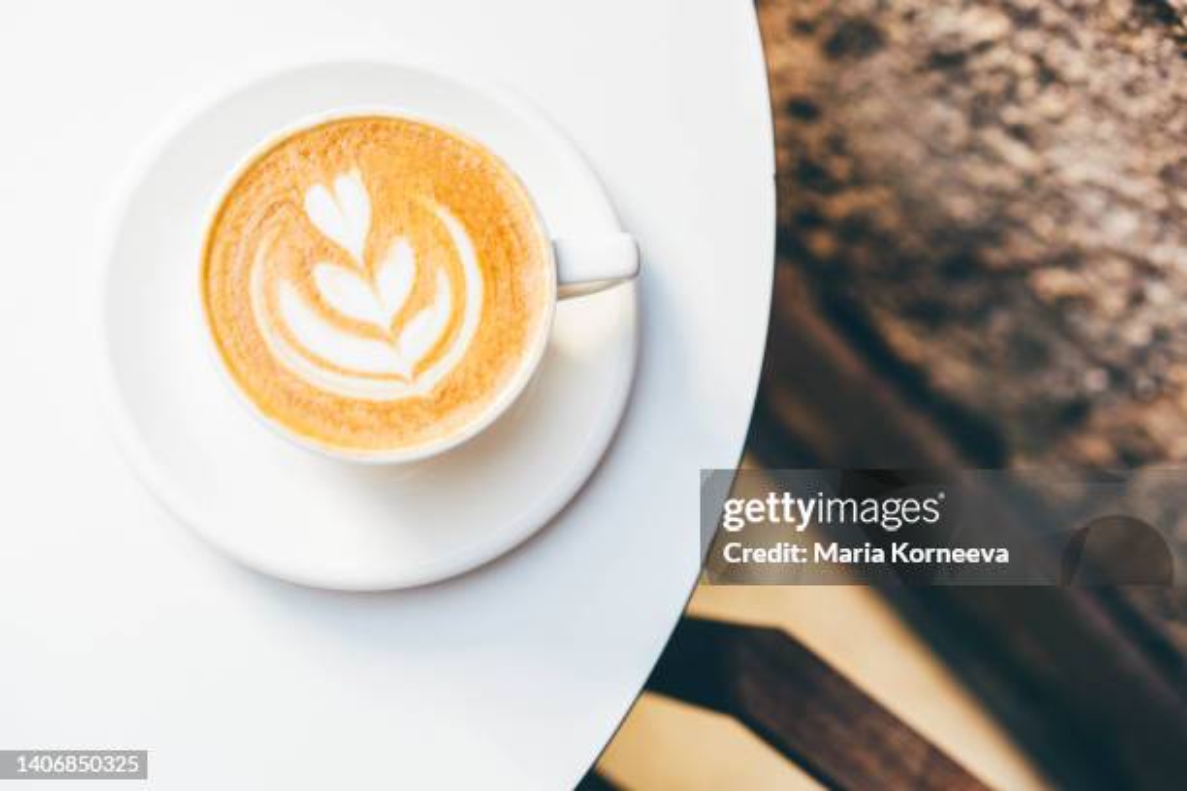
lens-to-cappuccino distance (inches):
18.4
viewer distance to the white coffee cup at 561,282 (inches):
18.4
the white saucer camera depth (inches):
19.3
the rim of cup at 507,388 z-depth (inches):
18.5
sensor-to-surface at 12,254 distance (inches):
19.5
